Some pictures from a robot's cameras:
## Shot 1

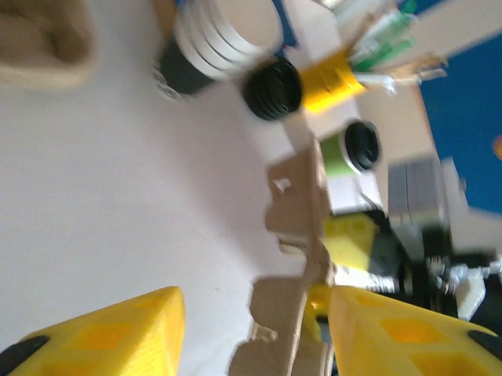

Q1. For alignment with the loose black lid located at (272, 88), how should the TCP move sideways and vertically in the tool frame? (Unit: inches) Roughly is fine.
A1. Jog 1 inch to the right and 0 inches up.

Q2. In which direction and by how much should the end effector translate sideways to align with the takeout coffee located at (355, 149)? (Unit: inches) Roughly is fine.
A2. 6 inches to the right, more or less.

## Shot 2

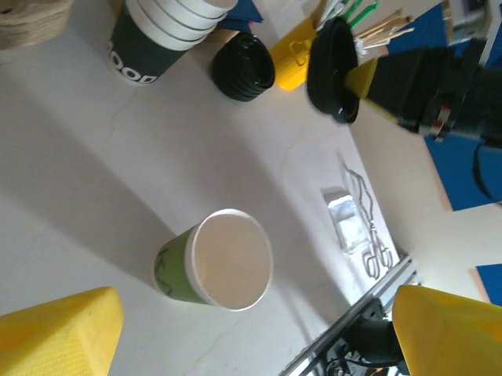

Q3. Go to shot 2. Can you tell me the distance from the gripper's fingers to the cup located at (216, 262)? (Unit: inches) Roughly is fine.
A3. Around 10 inches to the cup located at (216, 262).

